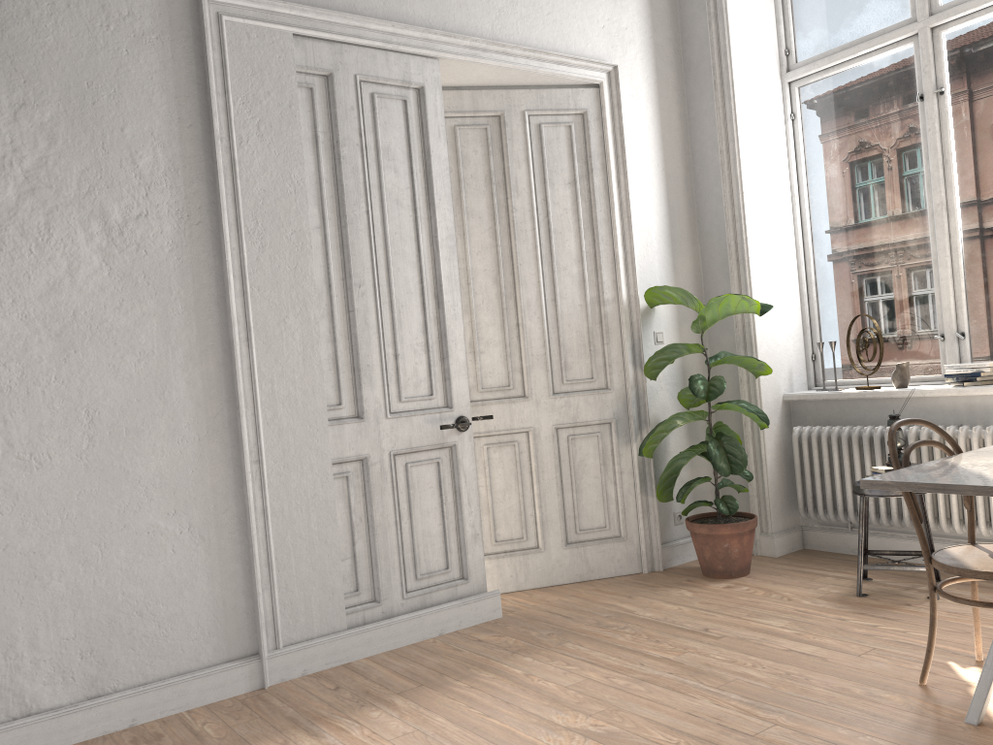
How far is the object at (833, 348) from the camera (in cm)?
499.3
